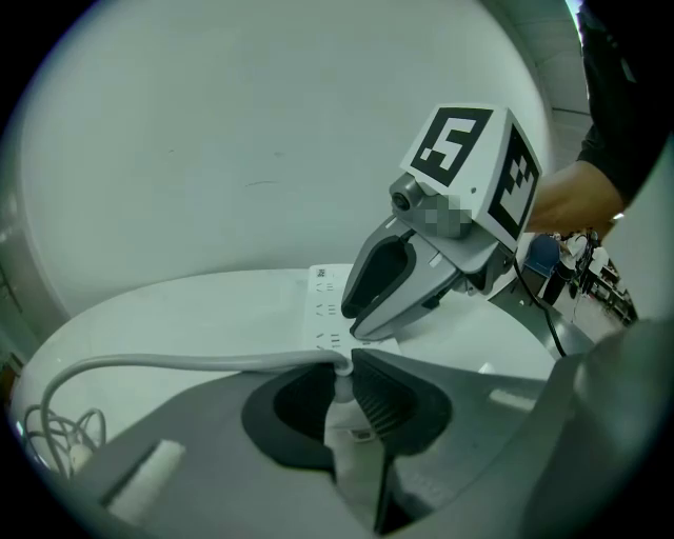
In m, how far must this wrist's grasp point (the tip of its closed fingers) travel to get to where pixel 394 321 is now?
0.039

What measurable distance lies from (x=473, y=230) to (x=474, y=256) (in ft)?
0.061

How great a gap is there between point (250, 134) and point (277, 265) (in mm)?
259

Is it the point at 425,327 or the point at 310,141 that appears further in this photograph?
the point at 310,141

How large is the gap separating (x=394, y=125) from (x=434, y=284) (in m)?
0.374

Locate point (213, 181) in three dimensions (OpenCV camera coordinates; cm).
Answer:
(-21.7, -15.4, 21.4)

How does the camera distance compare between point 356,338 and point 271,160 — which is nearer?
point 356,338

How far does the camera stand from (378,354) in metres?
0.098

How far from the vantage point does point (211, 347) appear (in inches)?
5.92

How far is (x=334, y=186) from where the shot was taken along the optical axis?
29.8 cm

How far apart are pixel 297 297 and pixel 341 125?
32.6 centimetres

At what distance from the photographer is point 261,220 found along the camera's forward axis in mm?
280

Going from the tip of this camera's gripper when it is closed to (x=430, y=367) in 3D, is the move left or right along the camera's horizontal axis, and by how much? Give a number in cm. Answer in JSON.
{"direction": "right", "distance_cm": 4.1}

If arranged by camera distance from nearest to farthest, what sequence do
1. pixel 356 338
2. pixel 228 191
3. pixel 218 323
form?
pixel 356 338, pixel 218 323, pixel 228 191

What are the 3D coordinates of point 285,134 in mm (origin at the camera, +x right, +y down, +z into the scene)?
(-91, -238, 222)

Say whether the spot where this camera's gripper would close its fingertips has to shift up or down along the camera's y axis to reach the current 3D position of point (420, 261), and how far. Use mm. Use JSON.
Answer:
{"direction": "up", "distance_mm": 59}

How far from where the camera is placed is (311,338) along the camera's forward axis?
0.484 ft

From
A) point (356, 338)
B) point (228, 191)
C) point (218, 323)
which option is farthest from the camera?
point (228, 191)

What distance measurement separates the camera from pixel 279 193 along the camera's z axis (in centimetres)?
26.9

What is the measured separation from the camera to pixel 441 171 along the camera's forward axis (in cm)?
7.9

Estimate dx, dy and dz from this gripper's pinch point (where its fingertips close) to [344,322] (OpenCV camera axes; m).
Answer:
(0.000, 0.004, 0.054)

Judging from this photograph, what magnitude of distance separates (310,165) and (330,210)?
3.77 inches

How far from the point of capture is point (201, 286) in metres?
0.242

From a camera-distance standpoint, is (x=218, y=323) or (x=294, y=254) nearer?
(x=218, y=323)

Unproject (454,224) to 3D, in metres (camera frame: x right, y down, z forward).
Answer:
(0.075, -0.029, 0.087)

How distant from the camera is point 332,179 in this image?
0.952 feet

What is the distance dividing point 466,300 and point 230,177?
0.464 m
